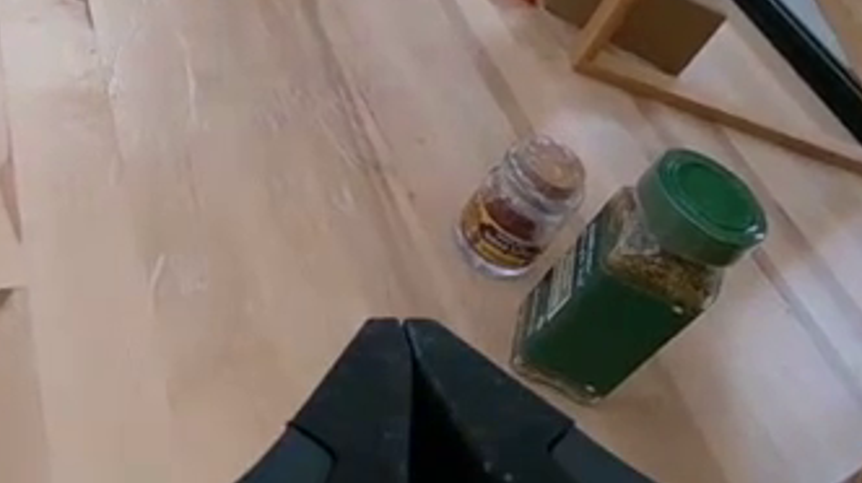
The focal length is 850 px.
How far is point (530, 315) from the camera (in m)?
0.357
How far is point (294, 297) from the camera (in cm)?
34.1
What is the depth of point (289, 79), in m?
0.429
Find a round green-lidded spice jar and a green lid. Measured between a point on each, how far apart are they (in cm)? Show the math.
Round green-lidded spice jar: at (634, 279), depth ≈ 30.2 cm
Green lid: at (704, 214), depth ≈ 28.6 cm
Difference across the image ≈ 2.9 cm
Depth difference = 30.2 − 28.6 = 1.6 cm
Straight-line distance = √(difference across the image² + depth difference²) = √(2.9² + 1.6²) = 3.3 cm
